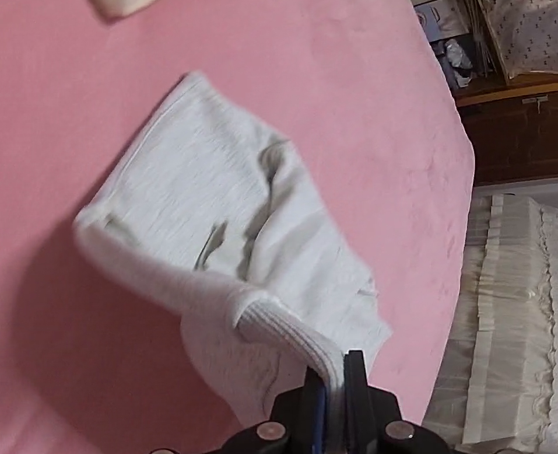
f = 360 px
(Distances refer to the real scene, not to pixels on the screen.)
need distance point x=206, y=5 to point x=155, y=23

0.113 m

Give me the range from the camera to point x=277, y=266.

0.506 m

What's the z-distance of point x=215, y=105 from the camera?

0.483 m

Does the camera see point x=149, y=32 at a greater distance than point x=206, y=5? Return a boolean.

false

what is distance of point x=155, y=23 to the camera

0.435 m

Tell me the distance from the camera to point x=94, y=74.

0.369 m

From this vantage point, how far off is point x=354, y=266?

0.643 m

